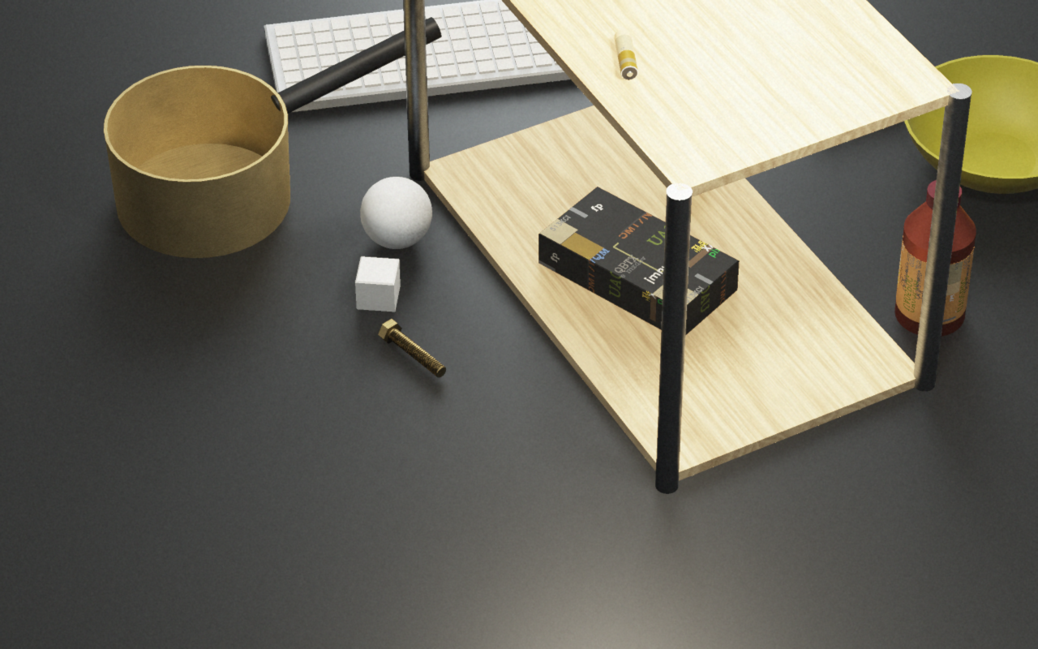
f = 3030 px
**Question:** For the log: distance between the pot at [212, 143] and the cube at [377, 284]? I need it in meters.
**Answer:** 0.29 metres

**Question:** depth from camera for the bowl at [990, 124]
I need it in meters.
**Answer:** 2.94 metres

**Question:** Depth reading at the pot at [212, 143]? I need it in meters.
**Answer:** 2.92 metres

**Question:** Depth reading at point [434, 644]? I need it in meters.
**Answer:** 2.46 metres

